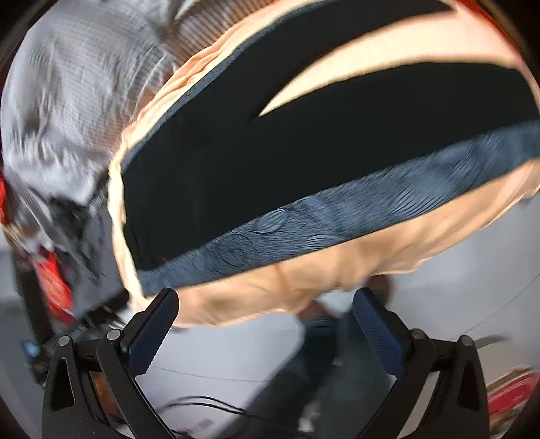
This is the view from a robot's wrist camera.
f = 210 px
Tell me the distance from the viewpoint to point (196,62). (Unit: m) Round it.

That's 0.35 m.

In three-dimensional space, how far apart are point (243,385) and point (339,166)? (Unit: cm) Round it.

Somewhere around 134 cm.

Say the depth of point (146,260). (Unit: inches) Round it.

The camera is 16 in from point (146,260).

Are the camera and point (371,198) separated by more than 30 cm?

No.

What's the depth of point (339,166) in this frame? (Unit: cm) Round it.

It's roughly 23 cm from the lens.

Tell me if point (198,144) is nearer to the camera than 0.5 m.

Yes.

